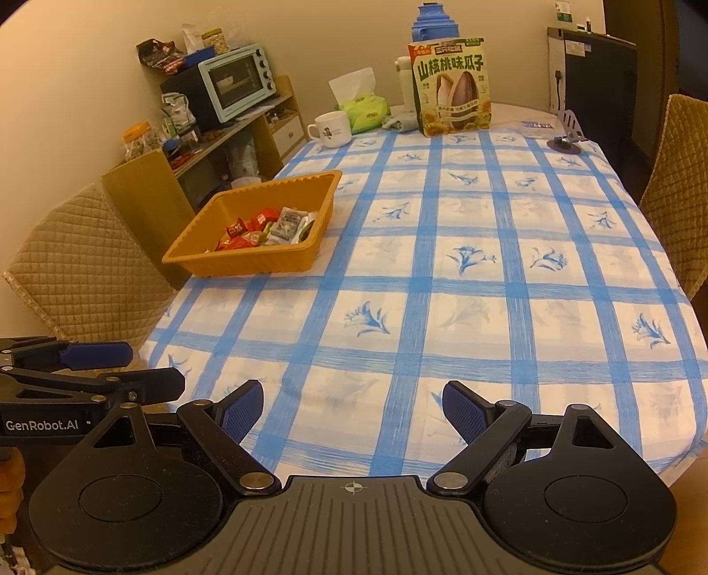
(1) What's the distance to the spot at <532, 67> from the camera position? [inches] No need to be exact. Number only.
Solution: 38
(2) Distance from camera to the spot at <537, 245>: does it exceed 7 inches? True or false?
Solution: True
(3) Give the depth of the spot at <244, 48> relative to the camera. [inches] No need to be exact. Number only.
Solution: 43
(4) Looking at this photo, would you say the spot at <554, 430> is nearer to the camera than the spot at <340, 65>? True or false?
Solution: True
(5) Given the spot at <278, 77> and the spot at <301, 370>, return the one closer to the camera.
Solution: spot at <301, 370>
